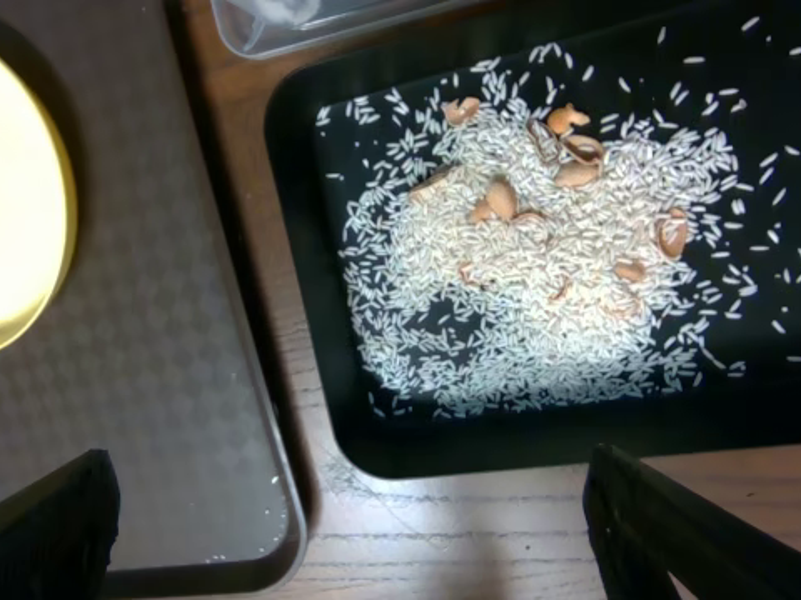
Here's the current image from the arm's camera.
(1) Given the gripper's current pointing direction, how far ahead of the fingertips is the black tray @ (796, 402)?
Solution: About 4.7 inches.
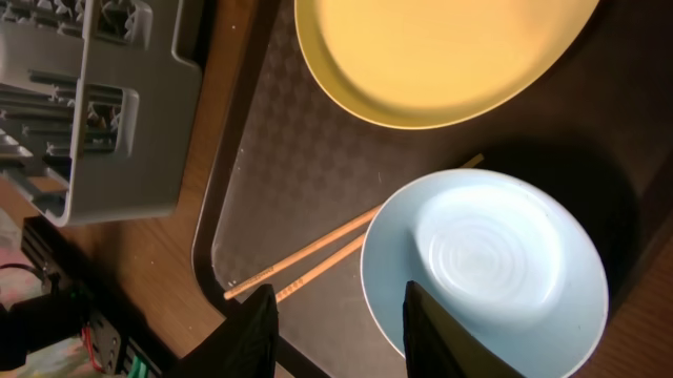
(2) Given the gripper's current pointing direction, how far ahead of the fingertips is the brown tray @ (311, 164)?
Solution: About 7.3 inches.
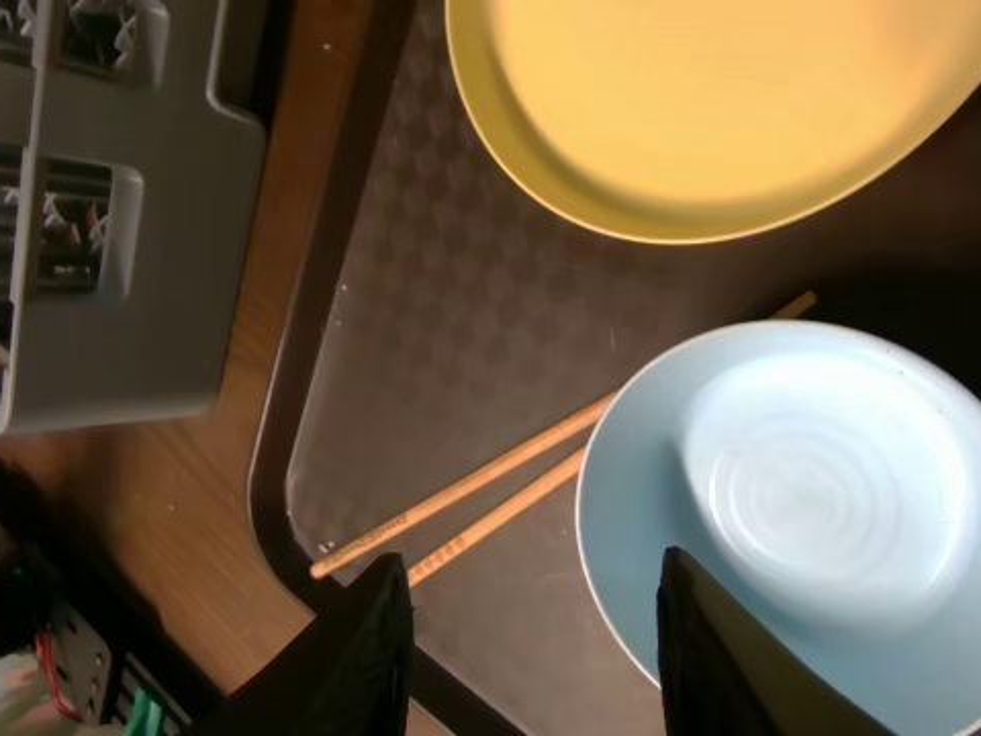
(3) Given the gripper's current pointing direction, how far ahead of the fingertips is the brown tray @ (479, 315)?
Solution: About 7.3 inches.
